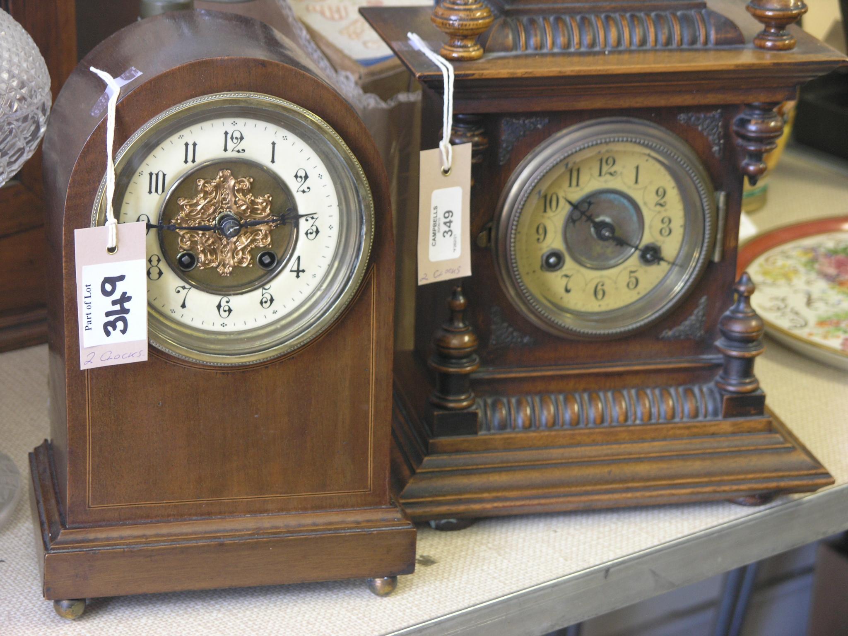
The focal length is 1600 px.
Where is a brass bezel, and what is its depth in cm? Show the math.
Location: (332, 280)
Edge pixels: (256, 94), (274, 356)
Apparent span = √((274 − 256)² + (356 − 94)²) = 263 px
Actual span ≈ 13.1 cm
Distance = focal length × actual span / apparent span = 1600 × 13.1 / 263 = 79.7 cm
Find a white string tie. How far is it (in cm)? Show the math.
Location: (109, 157)
Edge pixels: (108, 73), (111, 253)
Apparent span = √((111 − 108)² + (253 − 73)²) = 180 px
Actual span ≈ 8.5 cm
Distance = focal length × actual span / apparent span = 1600 × 8.5 / 180 = 75.6 cm
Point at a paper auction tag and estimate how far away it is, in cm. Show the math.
Location: (111, 296)
Edge pixels: (113, 364), (118, 225)
Apparent span = √((118 − 113)² + (364 − 225)²) = 139 px
Actual span ≈ 6.7 cm
Distance = focal length × actual span / apparent span = 1600 × 6.7 / 139 = 77.1 cm
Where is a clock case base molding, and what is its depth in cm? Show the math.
Location: (589, 462)
Edge pixels: (392, 458), (833, 479)
Apparent span = √((833 − 392)² + (479 − 458)²) = 441 px
Actual span ≈ 25.7 cm
Distance = focal length × actual span / apparent span = 1600 × 25.7 / 441 = 93.2 cm
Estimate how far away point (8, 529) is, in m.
0.910
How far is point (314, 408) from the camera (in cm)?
83.0
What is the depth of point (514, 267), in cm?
90.4
